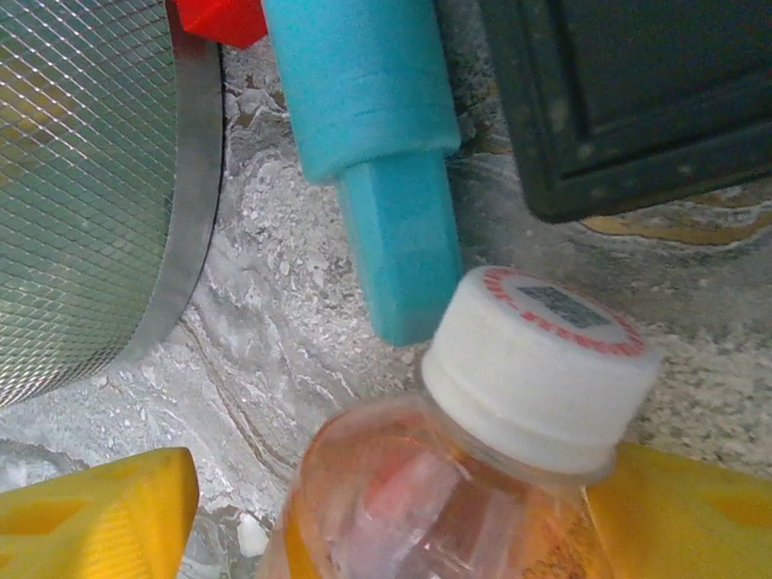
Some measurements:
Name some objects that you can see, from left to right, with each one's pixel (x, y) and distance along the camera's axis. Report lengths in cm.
1. metal mesh basket: [111, 113], 10.9 cm
2. turquoise plastic object: [368, 97], 7.8 cm
3. plastic bottle: [532, 385], 5.9 cm

